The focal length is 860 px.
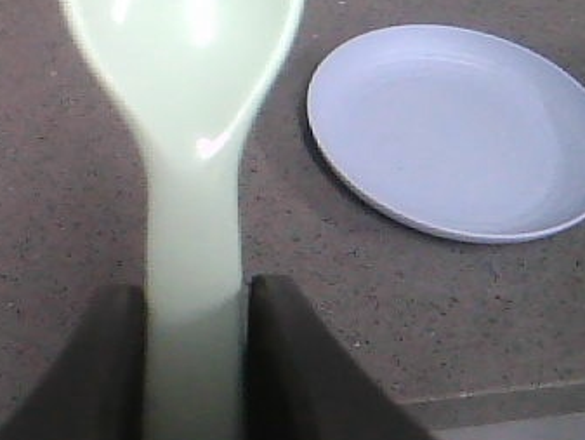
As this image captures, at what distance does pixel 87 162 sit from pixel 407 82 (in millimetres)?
275

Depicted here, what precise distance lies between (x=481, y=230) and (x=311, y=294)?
14.4 centimetres

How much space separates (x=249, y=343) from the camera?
0.09m

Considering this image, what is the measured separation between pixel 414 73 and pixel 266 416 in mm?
632

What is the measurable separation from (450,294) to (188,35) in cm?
48.4

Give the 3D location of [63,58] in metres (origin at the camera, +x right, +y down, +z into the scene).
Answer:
(-0.175, -0.123, 0.636)

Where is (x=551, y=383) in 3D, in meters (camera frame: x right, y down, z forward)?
(0.152, 0.095, 0.550)

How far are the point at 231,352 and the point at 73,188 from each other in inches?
19.27

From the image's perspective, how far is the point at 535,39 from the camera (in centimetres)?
77.0

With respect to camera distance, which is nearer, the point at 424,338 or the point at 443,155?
the point at 424,338

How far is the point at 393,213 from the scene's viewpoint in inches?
23.26

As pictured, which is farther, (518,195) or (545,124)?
(545,124)

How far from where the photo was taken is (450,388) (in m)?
0.54

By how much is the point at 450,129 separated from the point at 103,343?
1.990 feet

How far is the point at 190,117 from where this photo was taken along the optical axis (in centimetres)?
9.8

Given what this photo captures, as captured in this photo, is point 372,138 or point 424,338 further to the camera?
point 372,138

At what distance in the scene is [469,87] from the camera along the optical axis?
70.6 cm

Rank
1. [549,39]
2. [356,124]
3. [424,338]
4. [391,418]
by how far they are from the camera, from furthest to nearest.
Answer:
[549,39] > [356,124] > [424,338] > [391,418]

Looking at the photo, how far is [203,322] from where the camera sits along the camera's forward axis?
90 mm

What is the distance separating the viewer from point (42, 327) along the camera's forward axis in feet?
1.61

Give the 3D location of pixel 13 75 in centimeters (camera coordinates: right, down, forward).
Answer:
(-20.9, -10.7, 61.8)

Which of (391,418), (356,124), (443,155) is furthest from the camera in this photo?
(443,155)

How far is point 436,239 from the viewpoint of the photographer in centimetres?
61.1
